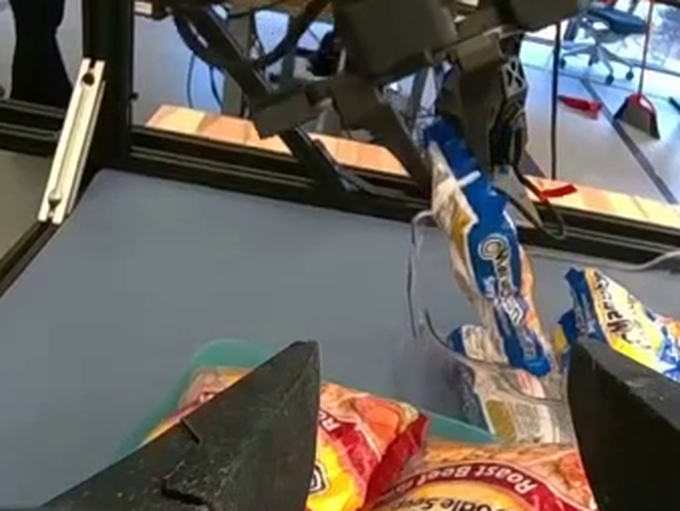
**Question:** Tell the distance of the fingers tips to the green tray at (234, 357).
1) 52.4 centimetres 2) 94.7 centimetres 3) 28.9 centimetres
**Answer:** 3)

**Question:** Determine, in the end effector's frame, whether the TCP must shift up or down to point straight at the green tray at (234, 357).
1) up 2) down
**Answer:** 2)

